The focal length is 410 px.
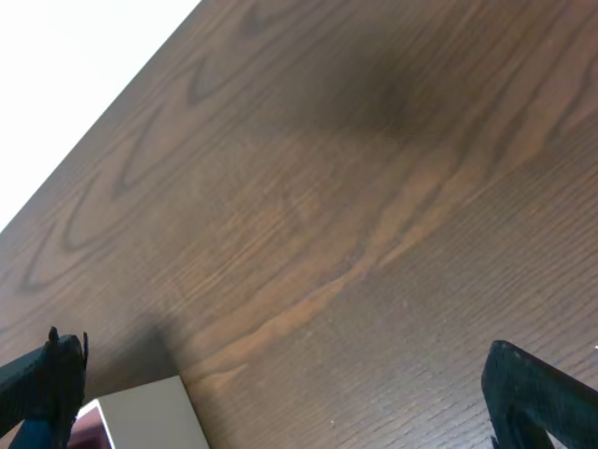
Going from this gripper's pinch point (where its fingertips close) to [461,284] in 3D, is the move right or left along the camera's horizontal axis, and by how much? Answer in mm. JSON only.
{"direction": "right", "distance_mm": 116}

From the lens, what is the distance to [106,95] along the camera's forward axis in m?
0.463

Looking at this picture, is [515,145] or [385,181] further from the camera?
[385,181]

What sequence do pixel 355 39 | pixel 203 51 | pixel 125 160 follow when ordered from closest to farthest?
1. pixel 355 39
2. pixel 203 51
3. pixel 125 160

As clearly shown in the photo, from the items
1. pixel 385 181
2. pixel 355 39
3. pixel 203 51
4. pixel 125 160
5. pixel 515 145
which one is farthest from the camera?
pixel 125 160

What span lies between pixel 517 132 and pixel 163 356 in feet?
1.167

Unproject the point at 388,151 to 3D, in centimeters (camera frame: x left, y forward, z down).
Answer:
(-6.9, 31.9, -5.7)

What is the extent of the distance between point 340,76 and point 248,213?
5.67 inches

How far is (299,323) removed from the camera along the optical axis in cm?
33.1

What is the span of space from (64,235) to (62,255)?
24 mm

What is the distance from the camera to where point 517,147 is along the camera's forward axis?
279 mm

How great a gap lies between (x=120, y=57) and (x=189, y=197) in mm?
182

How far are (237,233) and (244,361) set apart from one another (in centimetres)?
11.2

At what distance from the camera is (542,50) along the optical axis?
28.1 centimetres

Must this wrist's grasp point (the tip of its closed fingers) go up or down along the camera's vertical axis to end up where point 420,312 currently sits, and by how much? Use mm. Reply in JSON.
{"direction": "down", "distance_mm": 28}

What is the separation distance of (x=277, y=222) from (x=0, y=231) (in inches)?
17.23

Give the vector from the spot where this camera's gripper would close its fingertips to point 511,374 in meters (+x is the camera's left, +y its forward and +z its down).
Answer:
(-0.048, -0.010, -0.003)

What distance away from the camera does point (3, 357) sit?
19.70 inches

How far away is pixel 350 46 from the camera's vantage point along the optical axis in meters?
0.346

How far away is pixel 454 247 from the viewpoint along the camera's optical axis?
0.946ft

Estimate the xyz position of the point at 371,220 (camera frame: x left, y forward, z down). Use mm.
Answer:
(-56, 317, -3)

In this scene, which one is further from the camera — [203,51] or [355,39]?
[203,51]

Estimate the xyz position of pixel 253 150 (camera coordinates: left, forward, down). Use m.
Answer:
(0.043, 0.376, -0.069)

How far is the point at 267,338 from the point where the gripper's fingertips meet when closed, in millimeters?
255

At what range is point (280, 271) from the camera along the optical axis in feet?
1.133

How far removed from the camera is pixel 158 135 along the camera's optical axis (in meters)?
0.433

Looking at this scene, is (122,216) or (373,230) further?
(122,216)
